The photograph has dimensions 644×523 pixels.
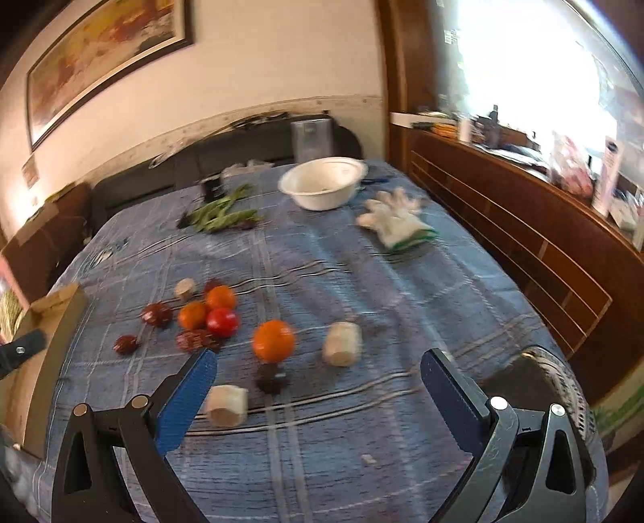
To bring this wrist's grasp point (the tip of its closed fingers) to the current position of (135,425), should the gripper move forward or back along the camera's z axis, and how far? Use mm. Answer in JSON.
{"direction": "back", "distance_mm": 80}

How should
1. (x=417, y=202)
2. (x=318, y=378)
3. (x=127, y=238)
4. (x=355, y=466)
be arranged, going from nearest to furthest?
(x=355, y=466) → (x=318, y=378) → (x=417, y=202) → (x=127, y=238)

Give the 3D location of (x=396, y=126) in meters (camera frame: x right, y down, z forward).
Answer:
(0.406, -0.784, 1.064)

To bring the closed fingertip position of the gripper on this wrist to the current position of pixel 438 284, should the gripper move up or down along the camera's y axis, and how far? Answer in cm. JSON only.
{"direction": "up", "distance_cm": 2.9}

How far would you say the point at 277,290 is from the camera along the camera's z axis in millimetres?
270

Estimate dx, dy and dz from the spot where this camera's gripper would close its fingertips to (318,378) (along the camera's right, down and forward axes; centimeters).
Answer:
(-0.1, 4.4, 5.7)

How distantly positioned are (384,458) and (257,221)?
38.0 cm

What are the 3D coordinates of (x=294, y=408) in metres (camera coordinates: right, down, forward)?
(-0.018, 0.099, 0.167)

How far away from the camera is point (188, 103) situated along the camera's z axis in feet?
3.69

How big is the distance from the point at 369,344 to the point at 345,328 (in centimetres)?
2.8

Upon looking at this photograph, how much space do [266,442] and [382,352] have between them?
0.12 meters

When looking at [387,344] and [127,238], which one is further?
[127,238]

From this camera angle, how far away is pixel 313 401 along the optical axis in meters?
0.17

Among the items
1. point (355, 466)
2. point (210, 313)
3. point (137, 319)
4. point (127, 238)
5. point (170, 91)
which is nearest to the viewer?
point (355, 466)

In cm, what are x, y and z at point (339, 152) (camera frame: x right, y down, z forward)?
(11.6, -68.4, 122.5)

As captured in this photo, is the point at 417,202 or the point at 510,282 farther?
the point at 417,202

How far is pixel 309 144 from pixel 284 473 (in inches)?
21.66

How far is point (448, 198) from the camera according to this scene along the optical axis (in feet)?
2.28

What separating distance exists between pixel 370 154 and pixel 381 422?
63.99 inches

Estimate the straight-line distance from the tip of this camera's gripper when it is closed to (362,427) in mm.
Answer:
78

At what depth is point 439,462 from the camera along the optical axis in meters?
0.12

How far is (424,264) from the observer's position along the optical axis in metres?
0.28

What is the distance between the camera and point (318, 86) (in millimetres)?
1195

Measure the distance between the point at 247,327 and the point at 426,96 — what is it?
1211 mm

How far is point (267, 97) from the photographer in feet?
3.95

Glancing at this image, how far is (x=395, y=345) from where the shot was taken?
0.20 metres

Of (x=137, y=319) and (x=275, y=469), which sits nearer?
(x=275, y=469)
